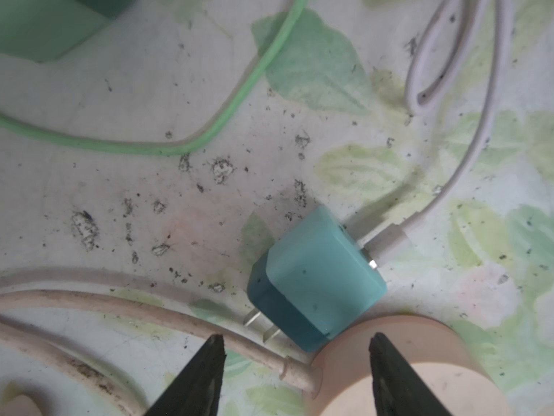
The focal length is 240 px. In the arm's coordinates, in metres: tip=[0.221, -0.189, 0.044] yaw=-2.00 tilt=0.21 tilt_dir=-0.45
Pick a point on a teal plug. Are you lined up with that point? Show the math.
Teal plug: pixel (317, 275)
Where the gripper would land: (296, 334)
Error right in the picture ≈ 0.008 m
Error up in the picture ≈ 0.026 m
Picture right, in the arm's axes = (cos(yaw), sin(yaw)) = (cos(-2.00), sin(-2.00)) = (-0.416, -0.909)
Picture up, in the arm's axes = (-sin(yaw), cos(yaw)) = (0.909, -0.416)
Move = error right × picture right + error up × picture up = 0.008 × (-0.416, -0.909) + 0.026 × (0.909, -0.416) = (0.020, -0.018) m
Target = tip + move = (0.221, -0.189) + (0.020, -0.018) = (0.241, -0.207) m
Distance to move = √(0.020² + (-0.018)²) = 0.027 m
Lined up (within 0.02 m)? 0.027 ≥ 0.02, so no
